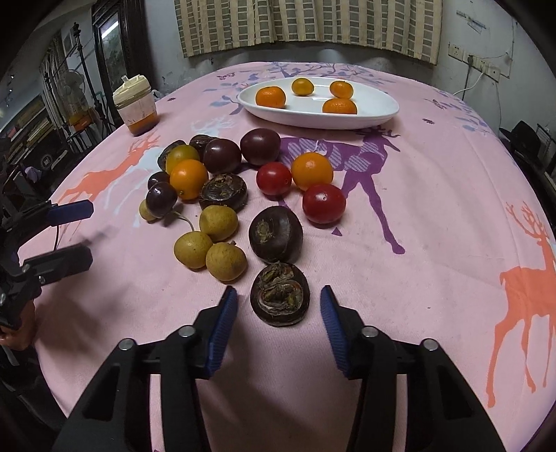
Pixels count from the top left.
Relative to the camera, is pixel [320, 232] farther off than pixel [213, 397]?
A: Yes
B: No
A: Yes
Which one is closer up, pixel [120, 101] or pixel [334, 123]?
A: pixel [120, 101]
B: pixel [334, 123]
B: pixel [334, 123]
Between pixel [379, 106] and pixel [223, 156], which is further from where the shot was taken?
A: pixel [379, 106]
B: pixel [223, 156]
A: pixel [379, 106]
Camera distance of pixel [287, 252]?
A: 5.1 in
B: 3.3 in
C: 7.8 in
A: 5.1 in
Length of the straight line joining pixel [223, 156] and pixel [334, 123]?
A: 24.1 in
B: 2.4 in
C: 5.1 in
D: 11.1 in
C: 5.1 in
